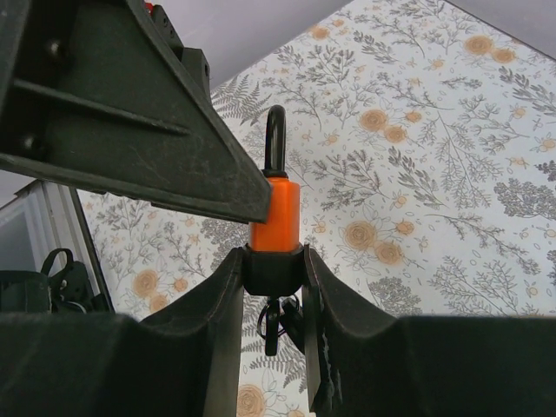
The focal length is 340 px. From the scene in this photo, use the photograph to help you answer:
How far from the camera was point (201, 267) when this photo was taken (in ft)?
1.536

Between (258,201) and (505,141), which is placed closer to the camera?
(258,201)

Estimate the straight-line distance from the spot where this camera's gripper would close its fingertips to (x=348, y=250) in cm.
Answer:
29.3

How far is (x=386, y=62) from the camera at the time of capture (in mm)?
542

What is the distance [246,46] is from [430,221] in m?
0.461

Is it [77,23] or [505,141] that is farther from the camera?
[505,141]

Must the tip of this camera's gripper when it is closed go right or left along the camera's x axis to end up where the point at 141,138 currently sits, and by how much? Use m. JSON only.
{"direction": "left", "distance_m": 0.042}

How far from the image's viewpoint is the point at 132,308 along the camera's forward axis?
18.39 inches

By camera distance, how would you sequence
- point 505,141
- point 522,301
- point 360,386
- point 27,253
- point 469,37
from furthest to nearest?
point 27,253 → point 469,37 → point 505,141 → point 522,301 → point 360,386

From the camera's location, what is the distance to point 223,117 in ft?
1.899

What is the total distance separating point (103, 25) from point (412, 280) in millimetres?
382

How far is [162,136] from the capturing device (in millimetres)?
107

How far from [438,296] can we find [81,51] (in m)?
0.392

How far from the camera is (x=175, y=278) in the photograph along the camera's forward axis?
47.1cm

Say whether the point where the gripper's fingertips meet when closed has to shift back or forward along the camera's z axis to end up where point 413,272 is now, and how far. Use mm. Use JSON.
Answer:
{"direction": "forward", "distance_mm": 248}

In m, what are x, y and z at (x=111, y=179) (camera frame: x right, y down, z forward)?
(-0.051, -0.010, 0.103)

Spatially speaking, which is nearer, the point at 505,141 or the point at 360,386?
the point at 360,386

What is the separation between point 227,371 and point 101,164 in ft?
0.238

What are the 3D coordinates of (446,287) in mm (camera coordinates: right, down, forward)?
(189, 85, 381)

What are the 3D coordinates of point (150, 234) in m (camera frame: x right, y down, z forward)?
(-0.192, 0.034, 0.513)

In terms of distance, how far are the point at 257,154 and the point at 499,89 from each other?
0.355 meters

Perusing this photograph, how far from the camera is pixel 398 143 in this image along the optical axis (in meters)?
0.474

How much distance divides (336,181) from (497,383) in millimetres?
451

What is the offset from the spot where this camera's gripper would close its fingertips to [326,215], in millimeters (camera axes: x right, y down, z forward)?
(65, -14, 306)

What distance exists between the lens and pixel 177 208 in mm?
117

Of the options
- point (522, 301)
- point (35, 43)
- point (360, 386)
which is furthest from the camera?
point (522, 301)

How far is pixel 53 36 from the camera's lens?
0.102m
